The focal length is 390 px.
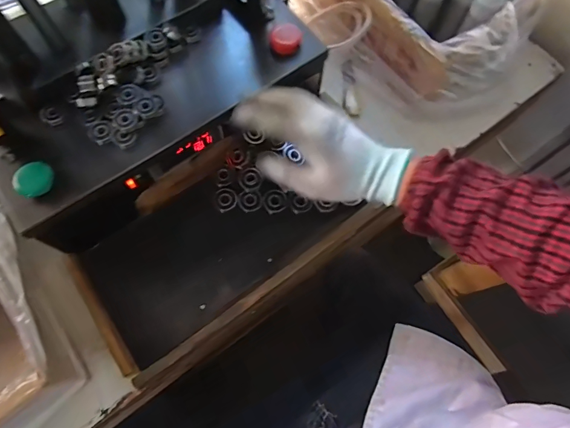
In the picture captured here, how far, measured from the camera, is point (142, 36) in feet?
1.408

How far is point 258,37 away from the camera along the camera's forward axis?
49.1 cm

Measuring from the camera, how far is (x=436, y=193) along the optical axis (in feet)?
1.224

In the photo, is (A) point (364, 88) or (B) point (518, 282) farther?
(A) point (364, 88)

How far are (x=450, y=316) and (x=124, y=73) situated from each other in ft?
3.321

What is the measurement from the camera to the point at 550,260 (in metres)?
0.340

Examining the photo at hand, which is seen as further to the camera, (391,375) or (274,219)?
(274,219)

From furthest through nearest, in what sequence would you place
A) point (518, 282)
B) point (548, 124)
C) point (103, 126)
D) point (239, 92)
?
1. point (548, 124)
2. point (239, 92)
3. point (103, 126)
4. point (518, 282)

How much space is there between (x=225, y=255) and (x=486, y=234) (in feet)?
1.089

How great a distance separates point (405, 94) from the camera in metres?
0.549

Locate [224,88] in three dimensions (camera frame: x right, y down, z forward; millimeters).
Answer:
(-83, -173, 524)

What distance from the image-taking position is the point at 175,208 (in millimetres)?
523

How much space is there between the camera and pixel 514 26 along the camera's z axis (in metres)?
0.475

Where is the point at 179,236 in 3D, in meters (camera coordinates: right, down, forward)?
(-0.144, 0.030, 0.524)

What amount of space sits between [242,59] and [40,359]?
1.339 feet

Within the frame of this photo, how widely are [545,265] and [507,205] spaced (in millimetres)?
59

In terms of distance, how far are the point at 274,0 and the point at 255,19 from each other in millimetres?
36

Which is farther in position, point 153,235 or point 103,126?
point 153,235

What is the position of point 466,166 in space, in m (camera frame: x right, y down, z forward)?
(0.175, -0.046, 0.376)

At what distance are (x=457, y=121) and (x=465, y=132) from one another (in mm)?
21

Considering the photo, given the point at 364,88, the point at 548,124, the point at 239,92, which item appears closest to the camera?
the point at 239,92

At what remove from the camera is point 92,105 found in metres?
0.413

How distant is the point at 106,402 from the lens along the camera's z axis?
0.439 metres
